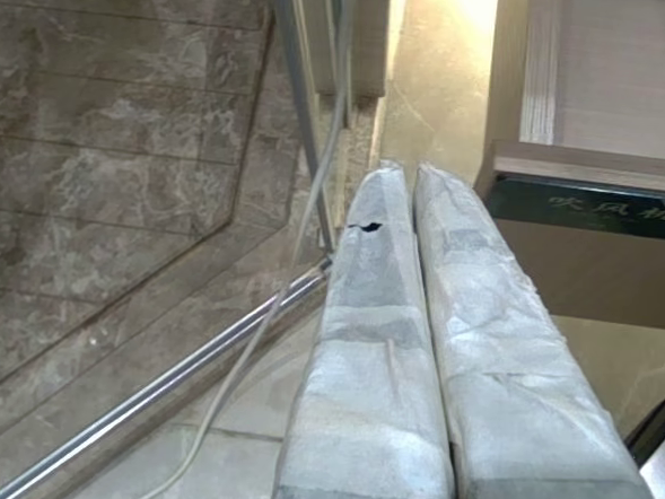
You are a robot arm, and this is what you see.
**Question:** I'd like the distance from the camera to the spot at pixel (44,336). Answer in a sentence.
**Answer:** I'd say 69.2 centimetres.

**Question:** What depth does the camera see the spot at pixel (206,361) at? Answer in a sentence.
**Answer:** It's about 67.5 centimetres away.

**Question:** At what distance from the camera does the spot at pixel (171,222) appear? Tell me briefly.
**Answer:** 72.1 centimetres, roughly.

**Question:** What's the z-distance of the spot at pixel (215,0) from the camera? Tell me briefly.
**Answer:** Approximately 79.8 centimetres.

